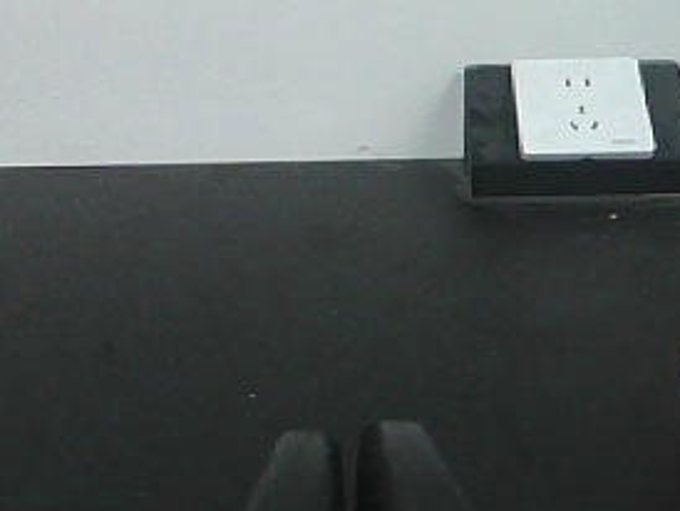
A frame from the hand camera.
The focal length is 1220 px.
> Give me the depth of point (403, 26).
33.1 inches or so.
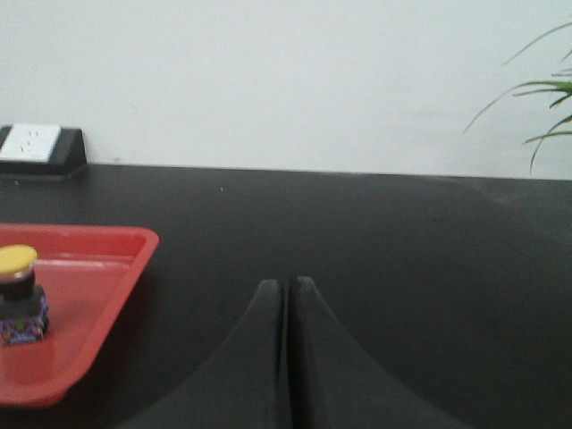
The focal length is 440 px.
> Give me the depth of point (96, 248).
20.7 inches or so.
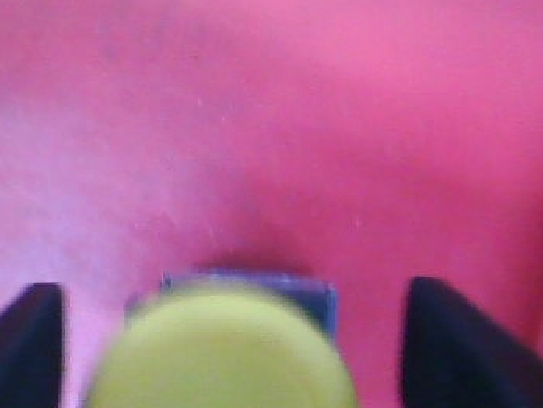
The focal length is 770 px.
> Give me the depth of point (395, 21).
7.8 inches or so.
